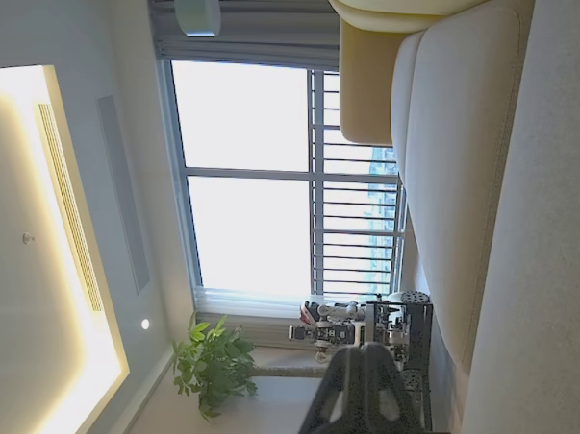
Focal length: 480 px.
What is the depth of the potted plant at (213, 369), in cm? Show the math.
Actual size: about 65.1 cm
Edge pixels: (211, 327), (217, 414)
Size in the image = sqrt((217 - 211)^2 + (414 - 327)^2) = 87 px
Distance = focal length * actual size / size in the image = 480 * 65.1 / 87 = 359.2 cm
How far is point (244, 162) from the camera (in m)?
3.688
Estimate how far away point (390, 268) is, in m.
3.947
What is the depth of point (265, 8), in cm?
302.6
